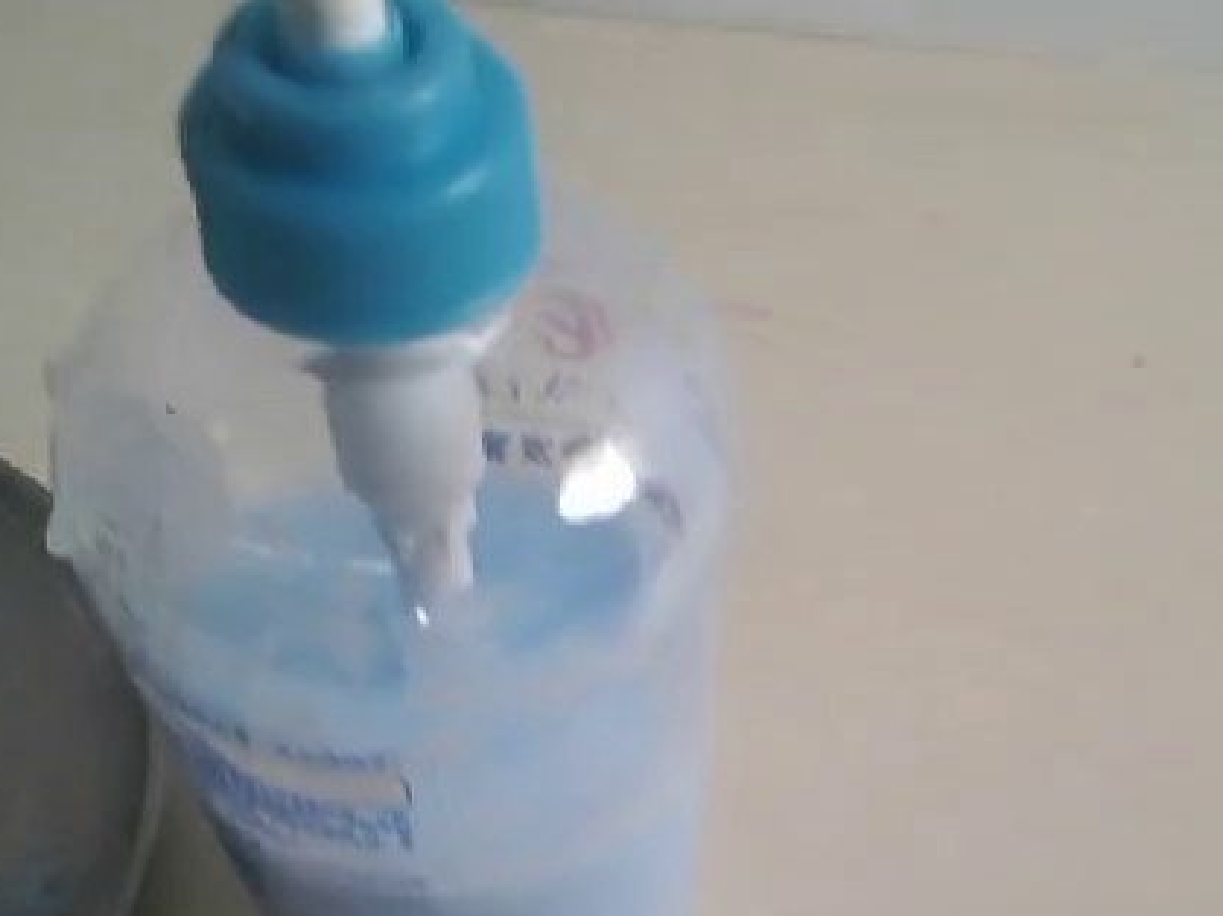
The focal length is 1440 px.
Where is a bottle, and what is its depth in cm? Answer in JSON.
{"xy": [392, 418], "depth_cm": 15.5}
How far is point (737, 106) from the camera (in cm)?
47.9
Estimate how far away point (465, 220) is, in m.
0.14
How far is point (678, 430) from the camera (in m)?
0.17
